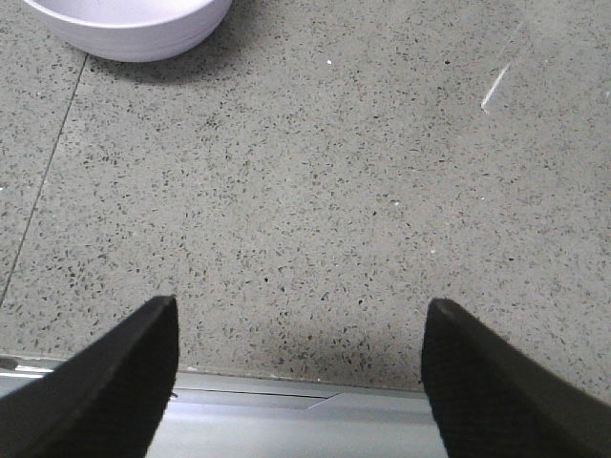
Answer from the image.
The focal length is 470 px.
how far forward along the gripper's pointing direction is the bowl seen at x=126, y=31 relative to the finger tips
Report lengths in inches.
6.4 inches
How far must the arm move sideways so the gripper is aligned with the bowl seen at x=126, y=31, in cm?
Left: 9.0 centimetres
